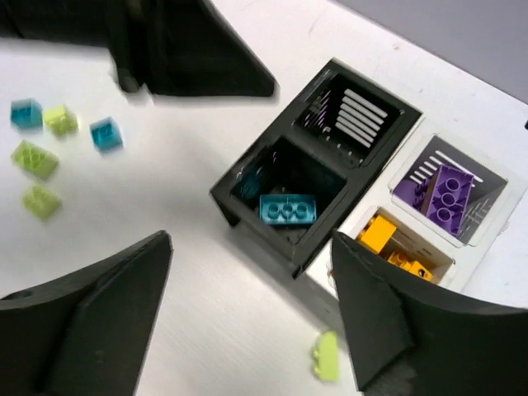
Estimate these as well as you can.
If the purple brick located at (448, 195) and the teal brick located at (289, 209) traded places, would the teal brick located at (289, 209) then be on the left or right of the purple brick located at (448, 195) in the photo?
A. right
B. left
Answer: A
Sweeping the gripper from the image's left edge toward its right edge, which object does it meet first, the teal brick located at (289, 209) or the purple brick located at (448, 195)?
A. the purple brick
B. the teal brick
Answer: B
If someone blew on the tray located at (363, 216) from the side facing the middle of the photo, which way would it drift in the image, left or right?
A. left
B. right
Answer: B
